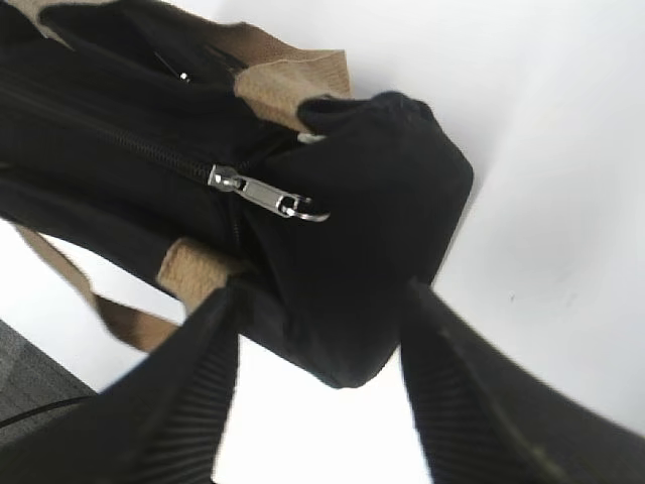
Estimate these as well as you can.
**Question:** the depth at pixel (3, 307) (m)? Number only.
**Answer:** 0.428

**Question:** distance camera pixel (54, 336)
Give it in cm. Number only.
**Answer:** 40.5

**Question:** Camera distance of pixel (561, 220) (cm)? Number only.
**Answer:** 28.3

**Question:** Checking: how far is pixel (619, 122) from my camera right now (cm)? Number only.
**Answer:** 27.7

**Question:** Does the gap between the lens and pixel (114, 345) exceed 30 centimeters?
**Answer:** yes

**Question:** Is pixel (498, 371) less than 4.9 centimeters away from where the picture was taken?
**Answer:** no

